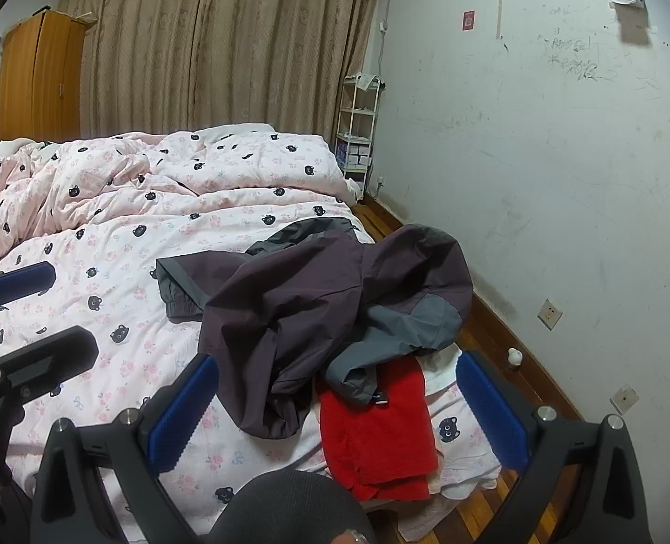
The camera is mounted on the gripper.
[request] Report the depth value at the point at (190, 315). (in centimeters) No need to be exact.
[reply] 39
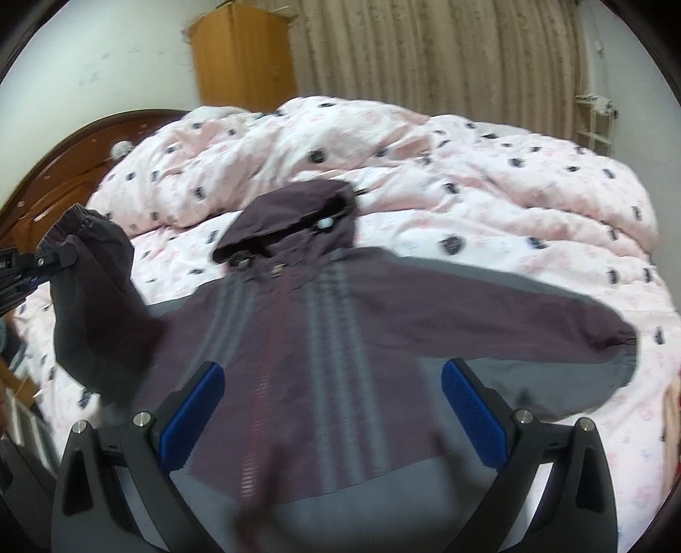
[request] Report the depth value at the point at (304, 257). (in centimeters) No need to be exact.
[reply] 32
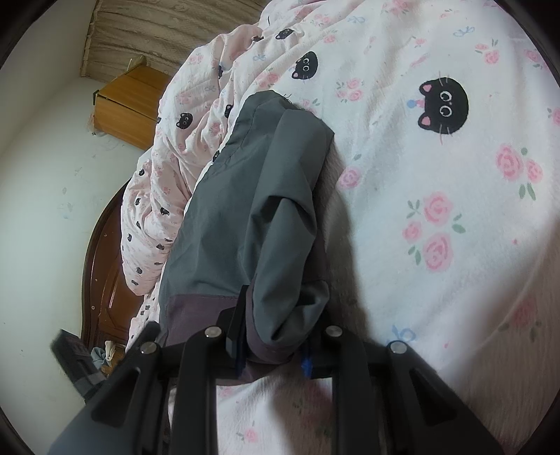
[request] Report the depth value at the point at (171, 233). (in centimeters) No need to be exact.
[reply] 60
